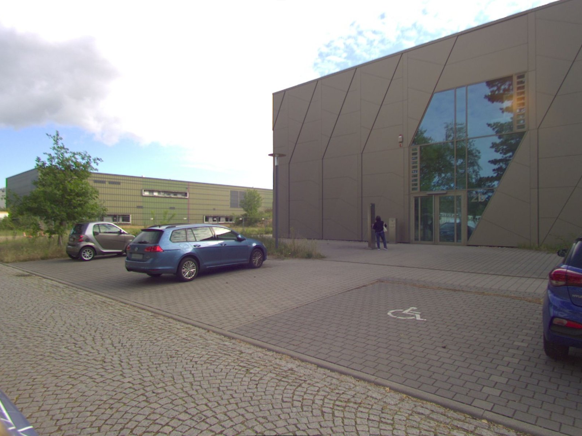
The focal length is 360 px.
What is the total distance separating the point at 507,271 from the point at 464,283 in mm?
2537

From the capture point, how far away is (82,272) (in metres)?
11.8

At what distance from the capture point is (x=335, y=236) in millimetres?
21760

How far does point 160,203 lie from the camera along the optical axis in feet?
252

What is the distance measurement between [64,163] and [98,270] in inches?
314

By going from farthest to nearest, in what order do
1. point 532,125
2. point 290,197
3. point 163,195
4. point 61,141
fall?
1. point 163,195
2. point 290,197
3. point 61,141
4. point 532,125

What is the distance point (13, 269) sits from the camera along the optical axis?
1314 centimetres

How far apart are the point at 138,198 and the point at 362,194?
2489 inches

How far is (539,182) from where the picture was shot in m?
15.2

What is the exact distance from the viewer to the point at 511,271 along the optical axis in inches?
394

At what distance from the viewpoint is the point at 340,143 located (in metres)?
21.6

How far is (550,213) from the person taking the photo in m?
15.0

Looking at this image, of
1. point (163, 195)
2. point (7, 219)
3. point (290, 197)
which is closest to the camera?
point (290, 197)

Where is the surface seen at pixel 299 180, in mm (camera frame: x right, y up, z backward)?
(535, 2352, -23531)

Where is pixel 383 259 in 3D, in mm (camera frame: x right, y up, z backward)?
(3358, -1473, -13241)

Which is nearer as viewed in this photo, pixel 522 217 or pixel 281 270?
pixel 281 270

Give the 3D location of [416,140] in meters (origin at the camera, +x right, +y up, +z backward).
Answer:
(6.50, 3.87, -18.84)

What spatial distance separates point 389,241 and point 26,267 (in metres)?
16.0

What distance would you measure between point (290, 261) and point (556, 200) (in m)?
11.1

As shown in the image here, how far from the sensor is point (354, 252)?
16.0 metres

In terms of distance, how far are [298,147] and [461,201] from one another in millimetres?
10600

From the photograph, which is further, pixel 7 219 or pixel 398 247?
pixel 7 219
